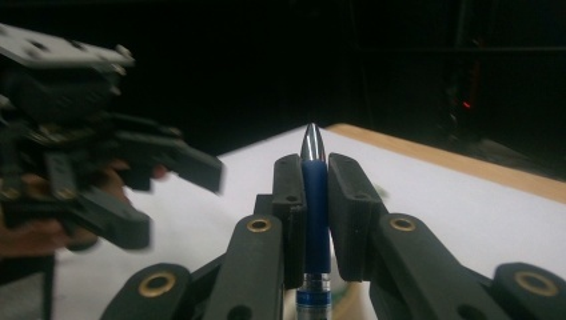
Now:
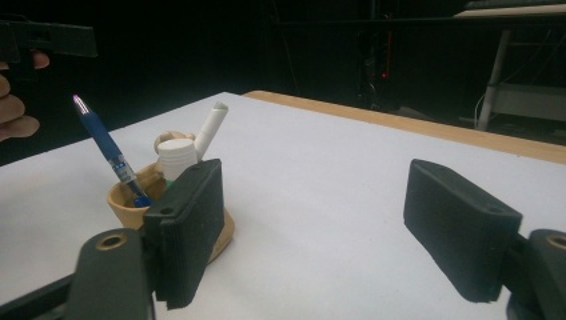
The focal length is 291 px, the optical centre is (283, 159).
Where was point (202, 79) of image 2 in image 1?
[275, 102]
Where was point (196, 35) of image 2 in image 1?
[275, 59]
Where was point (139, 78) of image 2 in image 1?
[218, 99]
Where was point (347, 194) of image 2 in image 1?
hidden
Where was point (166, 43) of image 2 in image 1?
[246, 67]
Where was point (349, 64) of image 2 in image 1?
[430, 93]
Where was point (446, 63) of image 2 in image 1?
[551, 96]
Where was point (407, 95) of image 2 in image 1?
[494, 129]
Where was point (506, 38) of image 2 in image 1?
out of view
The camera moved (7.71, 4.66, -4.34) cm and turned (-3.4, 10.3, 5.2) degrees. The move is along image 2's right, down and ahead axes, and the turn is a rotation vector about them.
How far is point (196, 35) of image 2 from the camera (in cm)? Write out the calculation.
In image 1: (275, 59)
Lens distortion: small
Corrected for the turn = (275, 59) rotated by (3.4, -10.3, -5.2) degrees = (211, 40)
Parallax in x = 211 - 196 = 15 px
Pixels from centre = 211 - 283 = -72 px
Depth = (focal length · move right - pixels from centre · move ahead) / parallax = (291 · 7.71 - (-72) · (-4.34)) / 15 = (2243.61 - 312.48) / 15 = 1931.13 / 15 = 128.7 cm
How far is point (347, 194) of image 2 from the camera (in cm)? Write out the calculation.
In image 1: hidden, so can't triangulate
Estimated depth ≈ 31.5 cm
